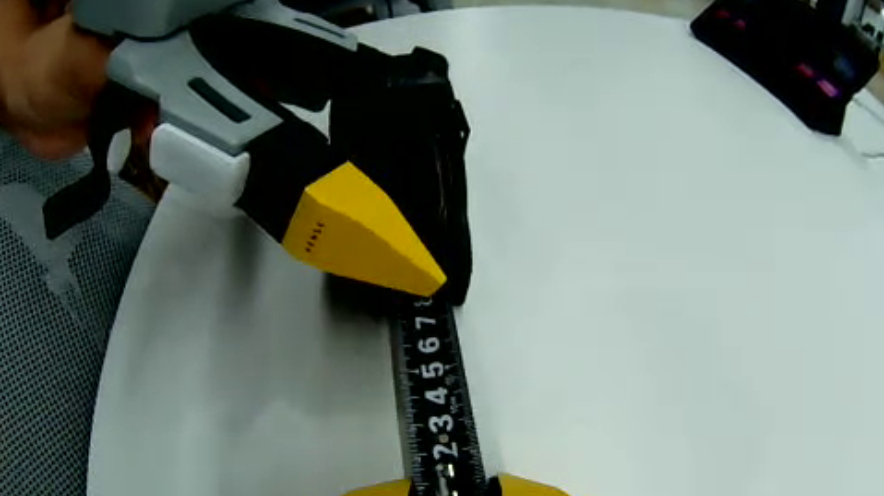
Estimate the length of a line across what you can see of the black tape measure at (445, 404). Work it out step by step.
Real size ≈ 2.2 cm
Opposite edges: (401, 413), (470, 399)
Apparent size = √((470 - 401)² + (413 - 399)²) = 70 px
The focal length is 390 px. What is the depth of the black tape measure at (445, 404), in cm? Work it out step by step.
Depth = focal length × real size / apparent size = 390 × 2.2 / 70 = 12.3 cm
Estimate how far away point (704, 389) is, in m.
0.138
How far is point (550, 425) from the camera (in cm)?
13.9
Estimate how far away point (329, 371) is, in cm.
15.9
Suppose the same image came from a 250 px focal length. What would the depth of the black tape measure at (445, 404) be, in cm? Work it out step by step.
Depth = focal length × real size / apparent size = 250 × 2.2 / 70 = 7.9 cm
